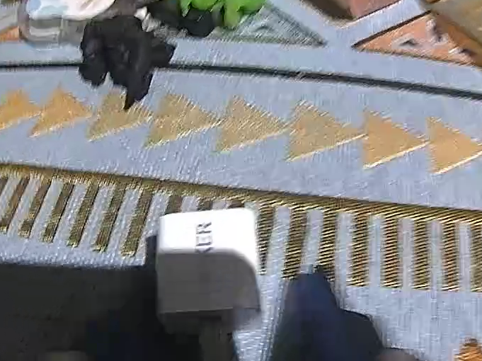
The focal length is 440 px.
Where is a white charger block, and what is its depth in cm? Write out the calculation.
Location: (207, 265)
Edges: (156, 271), (258, 265)
Apparent span = sqrt((258 - 156)**2 + (271 - 265)**2) = 102 px
Physical span ~ 2.6 cm
Distance from the camera = focal length * physical span / apparent span = 440 * 2.6 / 102 = 11.2 cm
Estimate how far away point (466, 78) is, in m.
0.17
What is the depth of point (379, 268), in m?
0.13
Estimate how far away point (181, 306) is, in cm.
10.1
